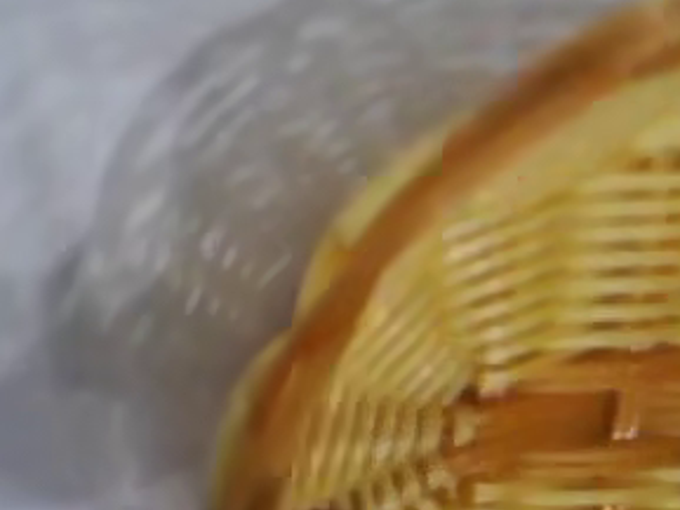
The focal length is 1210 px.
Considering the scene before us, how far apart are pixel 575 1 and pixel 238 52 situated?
0.173 ft

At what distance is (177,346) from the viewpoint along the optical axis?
0.529 ft

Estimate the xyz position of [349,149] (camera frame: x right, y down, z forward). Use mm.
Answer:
(1, -14, 168)

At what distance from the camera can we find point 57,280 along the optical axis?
0.155m

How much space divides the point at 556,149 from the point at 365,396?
41 mm

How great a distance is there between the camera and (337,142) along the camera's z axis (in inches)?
6.58

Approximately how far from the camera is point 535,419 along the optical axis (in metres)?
0.170

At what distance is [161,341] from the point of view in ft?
0.527

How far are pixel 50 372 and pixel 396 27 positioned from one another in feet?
0.217

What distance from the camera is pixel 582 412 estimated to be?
0.566ft

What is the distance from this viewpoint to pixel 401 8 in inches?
6.66

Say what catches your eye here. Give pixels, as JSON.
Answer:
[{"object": "basket", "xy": [641, 508]}]

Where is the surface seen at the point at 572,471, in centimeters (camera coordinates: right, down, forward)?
(3.2, 3.0, 17.3)

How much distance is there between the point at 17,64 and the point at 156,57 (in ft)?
0.058

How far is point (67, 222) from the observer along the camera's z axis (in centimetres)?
15.4
